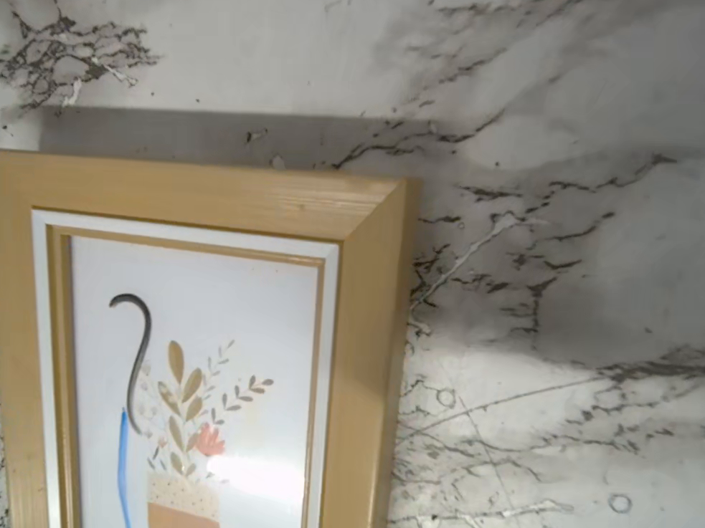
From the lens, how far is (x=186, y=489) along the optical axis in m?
0.158

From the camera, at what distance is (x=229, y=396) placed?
149 mm

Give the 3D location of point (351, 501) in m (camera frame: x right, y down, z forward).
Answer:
(0.000, 0.064, 0.132)

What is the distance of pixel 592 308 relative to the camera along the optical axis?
12.7 centimetres

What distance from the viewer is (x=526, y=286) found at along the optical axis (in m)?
0.132

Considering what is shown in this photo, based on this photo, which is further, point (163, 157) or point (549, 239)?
point (163, 157)

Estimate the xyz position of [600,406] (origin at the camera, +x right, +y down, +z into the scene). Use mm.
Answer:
(66, 36, 128)

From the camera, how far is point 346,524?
0.133 m

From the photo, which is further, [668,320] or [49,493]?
[49,493]

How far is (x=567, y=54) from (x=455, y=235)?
48 millimetres

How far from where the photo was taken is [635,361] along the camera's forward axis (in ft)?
0.410

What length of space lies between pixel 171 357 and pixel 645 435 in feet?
0.460

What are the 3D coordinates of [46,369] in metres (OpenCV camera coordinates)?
(-0.105, 0.034, 0.159)

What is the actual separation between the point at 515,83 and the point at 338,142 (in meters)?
0.048

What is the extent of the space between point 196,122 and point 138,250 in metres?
0.042

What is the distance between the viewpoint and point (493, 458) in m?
0.137

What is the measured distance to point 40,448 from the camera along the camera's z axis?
0.539 feet

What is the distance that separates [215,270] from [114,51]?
77mm

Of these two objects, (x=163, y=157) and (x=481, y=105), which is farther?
(x=163, y=157)

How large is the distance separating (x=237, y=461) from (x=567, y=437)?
100 millimetres

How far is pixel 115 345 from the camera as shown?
6.27 inches
